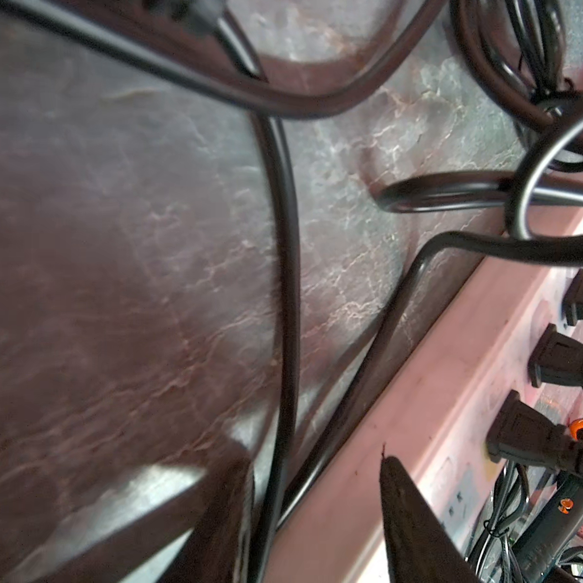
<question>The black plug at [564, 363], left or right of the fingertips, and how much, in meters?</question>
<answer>Right 0.113 meters.</answer>
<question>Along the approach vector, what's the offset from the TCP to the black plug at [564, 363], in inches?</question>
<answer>2.2 inches.</answer>
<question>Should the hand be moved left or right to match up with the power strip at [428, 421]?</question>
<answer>Right.</answer>
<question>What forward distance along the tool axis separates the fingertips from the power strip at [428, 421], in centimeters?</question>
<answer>2.1 centimeters.</answer>
